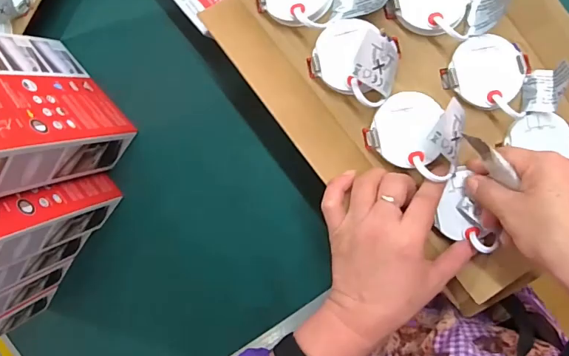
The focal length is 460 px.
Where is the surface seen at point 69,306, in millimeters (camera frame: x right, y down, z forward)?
(-313, 177, 580)

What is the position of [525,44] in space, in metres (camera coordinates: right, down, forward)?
(0.199, -0.116, 0.333)

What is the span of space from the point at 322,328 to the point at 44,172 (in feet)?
0.95

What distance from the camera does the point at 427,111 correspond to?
349mm

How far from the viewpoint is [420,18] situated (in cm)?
33.2

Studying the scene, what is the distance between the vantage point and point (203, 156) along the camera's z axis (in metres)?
0.50

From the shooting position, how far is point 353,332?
322 millimetres

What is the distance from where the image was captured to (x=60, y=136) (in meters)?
0.38

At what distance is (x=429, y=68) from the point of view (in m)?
0.35

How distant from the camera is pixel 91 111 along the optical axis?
17.99 inches

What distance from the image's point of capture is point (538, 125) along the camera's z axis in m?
0.32

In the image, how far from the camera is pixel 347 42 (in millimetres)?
347

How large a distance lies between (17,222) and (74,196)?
9.6 cm

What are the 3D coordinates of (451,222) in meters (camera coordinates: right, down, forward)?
(0.136, 0.037, 0.353)
